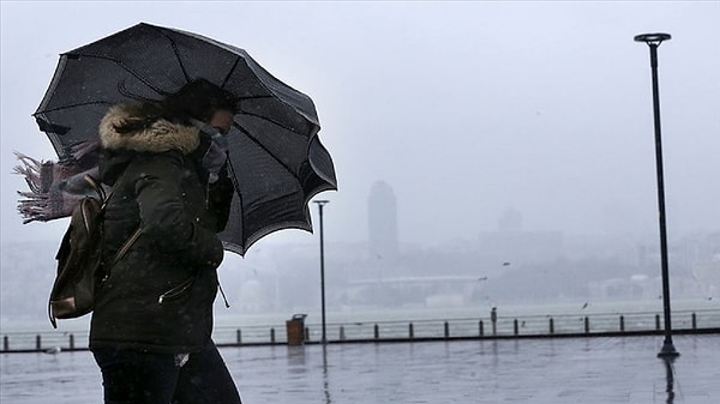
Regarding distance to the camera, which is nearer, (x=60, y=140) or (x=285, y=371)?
(x=60, y=140)

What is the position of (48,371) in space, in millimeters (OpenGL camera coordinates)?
(-6665, -3621, -29547)

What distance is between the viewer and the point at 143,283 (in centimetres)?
470

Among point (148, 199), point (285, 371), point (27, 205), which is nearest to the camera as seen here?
point (148, 199)

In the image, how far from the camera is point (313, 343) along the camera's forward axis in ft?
148

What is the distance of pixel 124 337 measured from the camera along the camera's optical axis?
4691 millimetres

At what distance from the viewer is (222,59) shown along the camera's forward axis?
5.45 m

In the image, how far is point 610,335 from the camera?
40.2 meters

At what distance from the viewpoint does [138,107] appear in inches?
201

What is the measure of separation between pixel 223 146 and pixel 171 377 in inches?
36.3

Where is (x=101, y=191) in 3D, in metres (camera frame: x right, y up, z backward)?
(-0.96, 0.04, -5.11)

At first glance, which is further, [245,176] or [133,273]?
[245,176]

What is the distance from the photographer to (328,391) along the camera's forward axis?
18.0m

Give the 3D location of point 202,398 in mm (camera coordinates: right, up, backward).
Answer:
(-592, -738, -5176)

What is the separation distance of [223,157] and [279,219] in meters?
1.08

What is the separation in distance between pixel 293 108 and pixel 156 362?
46.4 inches

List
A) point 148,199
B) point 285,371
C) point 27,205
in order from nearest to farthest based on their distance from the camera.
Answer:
point 148,199 → point 27,205 → point 285,371

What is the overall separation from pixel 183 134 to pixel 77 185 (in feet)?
1.77

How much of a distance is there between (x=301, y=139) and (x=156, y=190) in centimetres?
134

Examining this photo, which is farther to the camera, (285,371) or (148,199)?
(285,371)

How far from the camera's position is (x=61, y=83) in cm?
583

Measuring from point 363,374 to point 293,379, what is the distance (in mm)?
1444

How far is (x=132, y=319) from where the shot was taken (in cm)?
470
